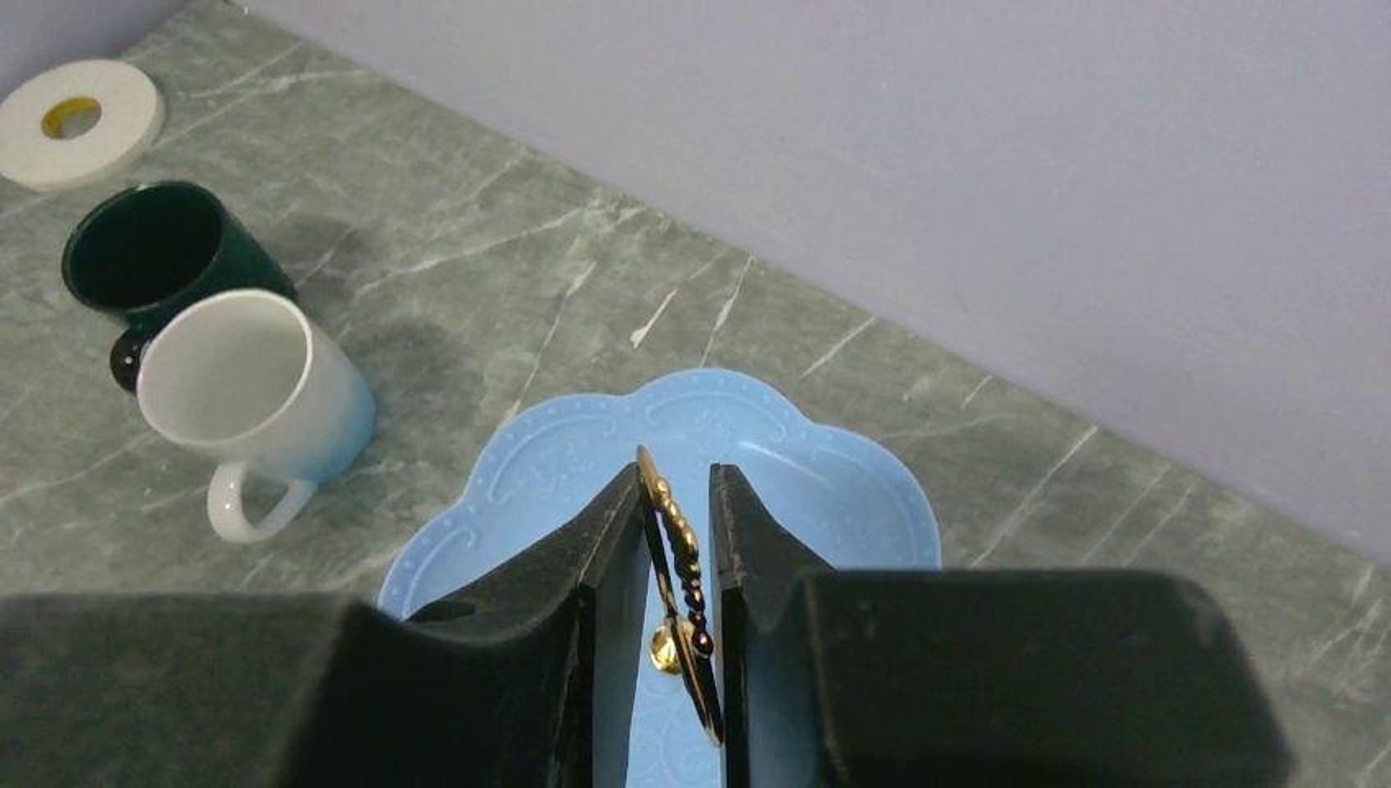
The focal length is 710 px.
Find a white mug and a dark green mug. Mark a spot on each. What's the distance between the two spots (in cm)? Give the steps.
White mug: at (253, 393), depth ~ 41.7 cm
Dark green mug: at (161, 250), depth ~ 43.2 cm
Gap across the image ~ 11.0 cm
Depth gap = 43.2 - 41.7 = 1.5 cm
Straight-line distance = sqrt(gap across the image**2 + depth gap**2) = sqrt(11.0**2 + 1.5**2) = 11.1 cm
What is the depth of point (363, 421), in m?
0.419
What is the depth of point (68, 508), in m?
0.418
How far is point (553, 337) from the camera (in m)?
0.462
